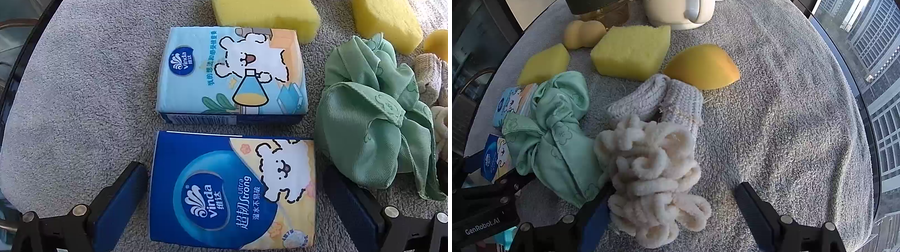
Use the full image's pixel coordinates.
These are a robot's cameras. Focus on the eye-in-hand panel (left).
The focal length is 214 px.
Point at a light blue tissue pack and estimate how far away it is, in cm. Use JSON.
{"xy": [233, 76], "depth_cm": 10.2}
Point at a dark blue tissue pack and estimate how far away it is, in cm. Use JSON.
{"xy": [233, 188], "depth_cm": 8.2}
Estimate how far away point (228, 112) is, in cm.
9.8
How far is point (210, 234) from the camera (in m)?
0.074
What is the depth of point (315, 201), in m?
0.081
